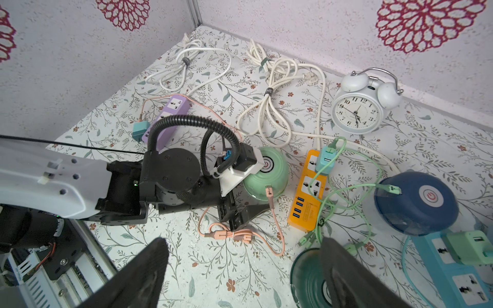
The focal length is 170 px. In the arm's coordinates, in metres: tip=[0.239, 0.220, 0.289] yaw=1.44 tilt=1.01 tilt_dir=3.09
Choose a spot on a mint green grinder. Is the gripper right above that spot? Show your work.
Mint green grinder: at (273, 174)
Going straight down, the gripper lands at: (262, 259)
Gap right in the picture: about 0.027 m
Gap up in the picture: about 0.111 m
Picture right, in the arm's axes = (cos(yaw), sin(yaw)) = (cos(1.44), sin(1.44)) = (0.130, 0.991)
Picture up, in the arm's axes = (-sin(yaw), cos(yaw)) = (-0.991, 0.130)
Move = gap right * picture right + gap up * picture up = 0.027 * (0.130, 0.991) + 0.111 * (-0.991, 0.130) = (-0.106, 0.041) m
Target = tip + move = (0.239, 0.220) + (-0.106, 0.041) = (0.133, 0.261) m
Distance to move = sqrt((-0.106)^2 + 0.041^2) = 0.114 m
Lined up (within 0.02 m)? 0.114 >= 0.02, so no
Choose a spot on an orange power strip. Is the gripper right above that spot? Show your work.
Orange power strip: at (302, 218)
Going straight down, the gripper lands at: (262, 259)
Gap right in the picture: about 0.080 m
Gap up in the picture: about 0.063 m
Picture right, in the arm's axes = (cos(yaw), sin(yaw)) = (cos(1.44), sin(1.44)) = (0.130, 0.991)
Picture up, in the arm's axes = (-sin(yaw), cos(yaw)) = (-0.991, 0.130)
Move = gap right * picture right + gap up * picture up = 0.080 * (0.130, 0.991) + 0.063 * (-0.991, 0.130) = (-0.052, 0.087) m
Target = tip + move = (0.239, 0.220) + (-0.052, 0.087) = (0.187, 0.307) m
Distance to move = sqrt((-0.052)^2 + 0.087^2) = 0.101 m
Lined up (within 0.02 m)? 0.101 >= 0.02, so no
